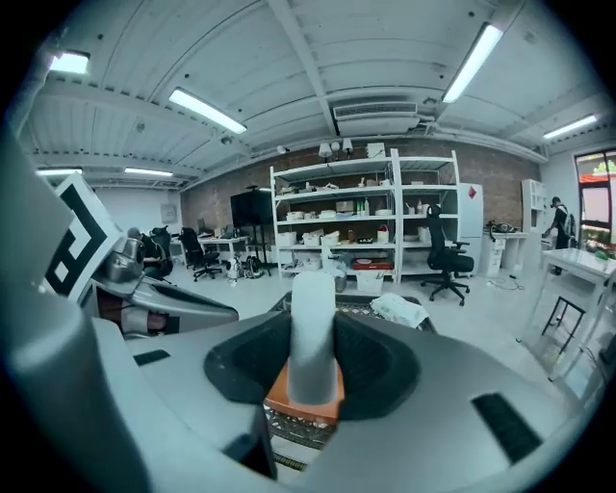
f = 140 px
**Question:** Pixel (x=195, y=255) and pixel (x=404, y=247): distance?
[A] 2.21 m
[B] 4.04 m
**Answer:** [B]

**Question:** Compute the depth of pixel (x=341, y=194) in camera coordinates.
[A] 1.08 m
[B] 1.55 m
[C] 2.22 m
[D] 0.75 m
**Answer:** [C]

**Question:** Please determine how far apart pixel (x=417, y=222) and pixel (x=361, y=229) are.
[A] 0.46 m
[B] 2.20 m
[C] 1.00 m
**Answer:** [C]

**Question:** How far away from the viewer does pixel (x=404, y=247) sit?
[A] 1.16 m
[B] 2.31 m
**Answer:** [B]

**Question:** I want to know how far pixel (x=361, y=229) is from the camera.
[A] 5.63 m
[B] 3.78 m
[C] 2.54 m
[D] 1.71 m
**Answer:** [C]

